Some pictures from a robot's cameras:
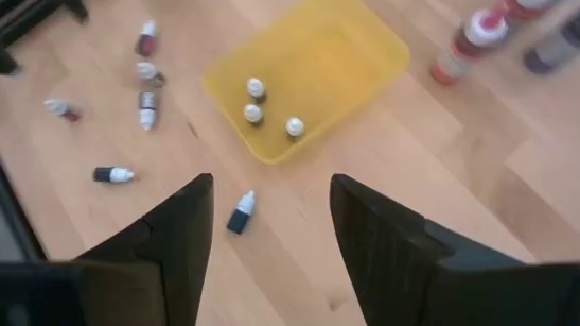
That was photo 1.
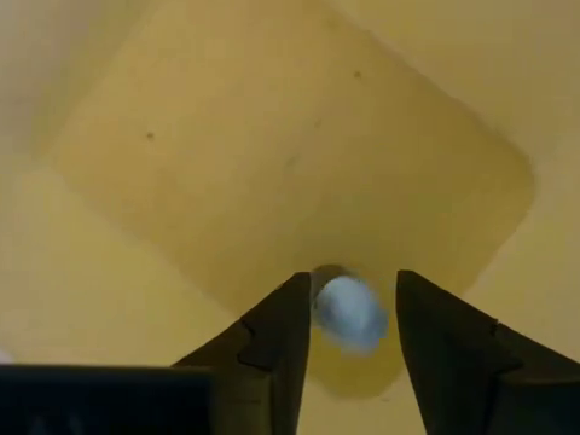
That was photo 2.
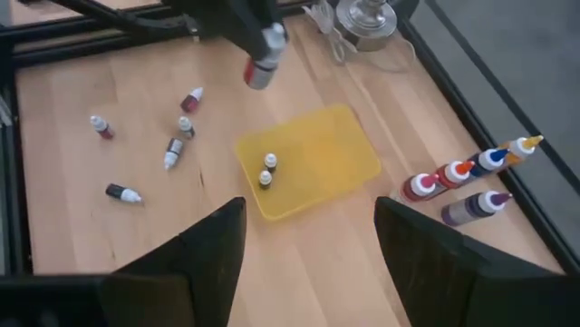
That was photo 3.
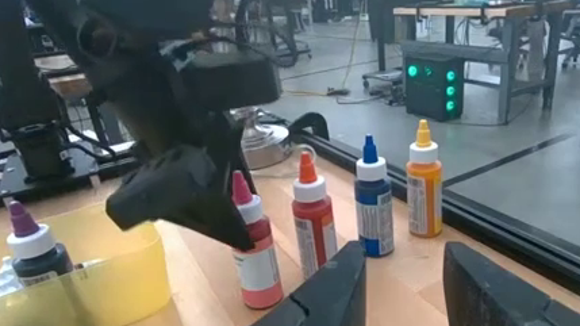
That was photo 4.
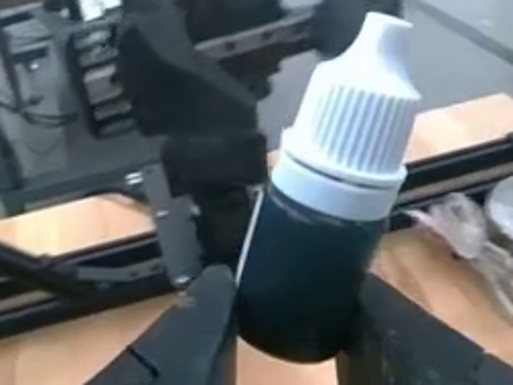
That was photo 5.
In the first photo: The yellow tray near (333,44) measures 15.1cm across.
